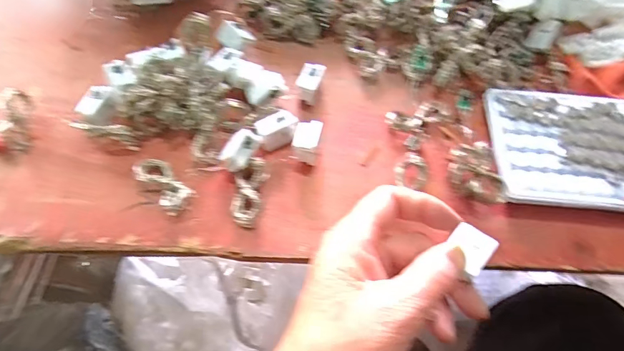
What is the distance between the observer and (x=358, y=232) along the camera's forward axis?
0.684 ft

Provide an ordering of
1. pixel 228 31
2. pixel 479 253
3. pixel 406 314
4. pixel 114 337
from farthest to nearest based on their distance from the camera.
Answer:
pixel 114 337 > pixel 228 31 > pixel 479 253 > pixel 406 314

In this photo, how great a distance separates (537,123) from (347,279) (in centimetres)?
21.2

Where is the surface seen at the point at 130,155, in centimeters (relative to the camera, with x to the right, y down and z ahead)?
(-12.8, -1.4, 29.4)

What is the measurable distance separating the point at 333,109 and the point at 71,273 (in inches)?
15.77

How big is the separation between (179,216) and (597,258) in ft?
0.91

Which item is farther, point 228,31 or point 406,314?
point 228,31

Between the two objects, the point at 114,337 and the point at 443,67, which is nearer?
the point at 443,67

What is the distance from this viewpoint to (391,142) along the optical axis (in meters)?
0.31

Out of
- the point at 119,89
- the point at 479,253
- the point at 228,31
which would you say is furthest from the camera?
the point at 228,31

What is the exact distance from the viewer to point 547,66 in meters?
0.35

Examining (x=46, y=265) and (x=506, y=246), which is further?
(x=46, y=265)

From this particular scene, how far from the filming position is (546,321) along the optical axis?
315 mm

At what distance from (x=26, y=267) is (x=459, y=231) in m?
0.50

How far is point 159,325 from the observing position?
25.42 inches

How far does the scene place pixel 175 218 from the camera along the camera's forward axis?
0.878 feet

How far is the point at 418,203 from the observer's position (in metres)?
0.23

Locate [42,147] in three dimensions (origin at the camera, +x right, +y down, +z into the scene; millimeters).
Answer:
(-190, -19, 294)

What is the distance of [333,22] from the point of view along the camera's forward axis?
0.36 meters

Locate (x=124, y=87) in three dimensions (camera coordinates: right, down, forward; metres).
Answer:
(-0.137, -0.064, 0.302)

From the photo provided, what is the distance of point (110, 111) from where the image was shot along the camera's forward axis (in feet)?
0.97

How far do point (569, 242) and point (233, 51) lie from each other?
0.914 feet
